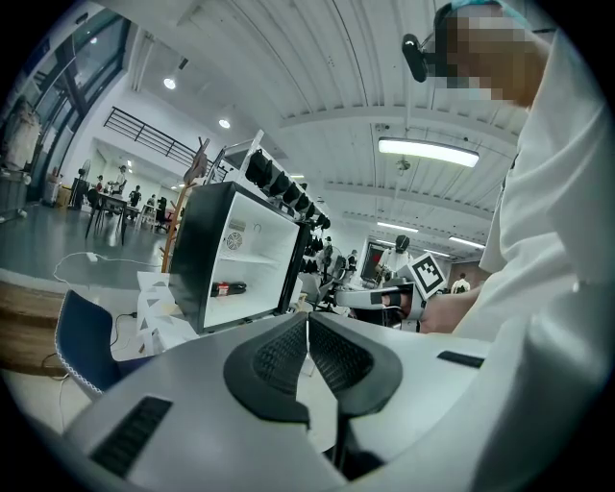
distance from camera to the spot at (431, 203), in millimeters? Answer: 2418 millimeters
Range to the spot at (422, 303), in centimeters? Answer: 17.8 centimeters
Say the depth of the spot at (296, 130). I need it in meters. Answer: 1.735 meters
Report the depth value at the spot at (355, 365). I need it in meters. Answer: 0.062 meters
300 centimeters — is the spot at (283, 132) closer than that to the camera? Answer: yes
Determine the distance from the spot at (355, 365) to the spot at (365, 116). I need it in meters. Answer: 1.960 meters
